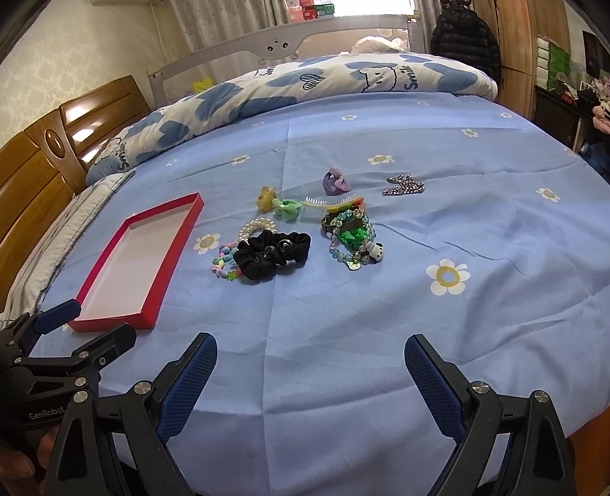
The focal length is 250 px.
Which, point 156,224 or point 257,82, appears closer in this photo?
point 156,224

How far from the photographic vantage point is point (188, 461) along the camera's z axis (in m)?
0.133

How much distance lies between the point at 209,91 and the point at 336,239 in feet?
3.248

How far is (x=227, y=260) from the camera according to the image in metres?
0.317

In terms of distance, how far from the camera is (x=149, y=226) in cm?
45.6

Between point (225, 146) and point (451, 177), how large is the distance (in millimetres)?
625

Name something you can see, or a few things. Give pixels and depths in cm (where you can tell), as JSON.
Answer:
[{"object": "black scrunchie", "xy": [272, 247], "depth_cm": 28.6}, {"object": "sparkly clip", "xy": [403, 185], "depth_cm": 36.7}, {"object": "shallow red box", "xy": [113, 320]}, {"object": "purple bow", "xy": [336, 180], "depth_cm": 38.9}, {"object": "green bead bracelet", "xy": [350, 239]}]

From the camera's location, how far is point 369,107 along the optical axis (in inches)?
28.76

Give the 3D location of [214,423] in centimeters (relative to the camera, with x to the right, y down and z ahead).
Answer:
(-7.6, 14.2, 15.8)

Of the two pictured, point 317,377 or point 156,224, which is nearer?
point 317,377

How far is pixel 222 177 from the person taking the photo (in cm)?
52.8

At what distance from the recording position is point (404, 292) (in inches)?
8.55

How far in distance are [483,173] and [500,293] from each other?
0.280 meters

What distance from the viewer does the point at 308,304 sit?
0.773 feet

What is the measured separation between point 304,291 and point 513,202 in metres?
0.333

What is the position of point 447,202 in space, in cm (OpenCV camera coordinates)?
(20.2, -6.8, 31.0)

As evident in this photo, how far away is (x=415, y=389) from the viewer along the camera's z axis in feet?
0.495

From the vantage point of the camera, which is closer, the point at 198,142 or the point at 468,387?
the point at 468,387
